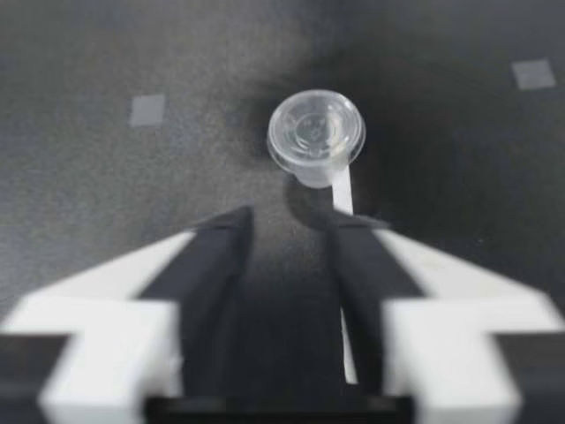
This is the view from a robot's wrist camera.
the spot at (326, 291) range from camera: 25.3 cm
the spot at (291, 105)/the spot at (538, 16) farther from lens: The spot at (538, 16)
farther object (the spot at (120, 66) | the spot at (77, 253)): The spot at (120, 66)
